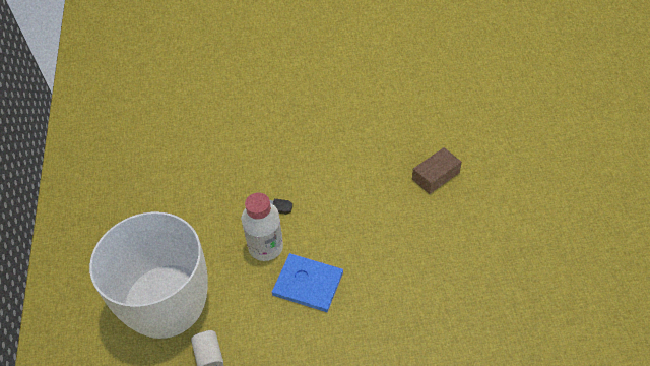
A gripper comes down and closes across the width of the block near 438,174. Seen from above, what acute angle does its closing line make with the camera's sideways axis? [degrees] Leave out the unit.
54
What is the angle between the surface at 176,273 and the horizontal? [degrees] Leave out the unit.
0
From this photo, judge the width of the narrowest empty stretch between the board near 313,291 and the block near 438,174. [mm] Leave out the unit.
169
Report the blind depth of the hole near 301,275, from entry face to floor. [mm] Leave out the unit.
4
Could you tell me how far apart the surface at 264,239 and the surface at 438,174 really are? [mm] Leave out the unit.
255
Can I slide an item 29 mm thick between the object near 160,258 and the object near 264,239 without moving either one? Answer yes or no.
yes
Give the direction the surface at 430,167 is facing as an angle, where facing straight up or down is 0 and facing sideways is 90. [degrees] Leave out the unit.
0
